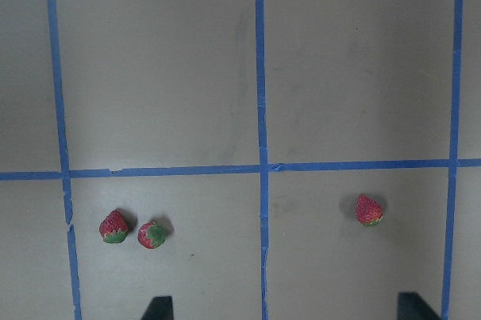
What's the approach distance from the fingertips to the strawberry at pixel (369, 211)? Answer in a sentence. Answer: Moving straight along its axis, the tool tip reaches the level of the strawberry at pixel (369, 211) after 27.8 centimetres.
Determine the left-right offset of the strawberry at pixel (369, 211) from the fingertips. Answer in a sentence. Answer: Lining my fingers up with the strawberry at pixel (369, 211) takes a sideways move of 12.1 centimetres to the right.
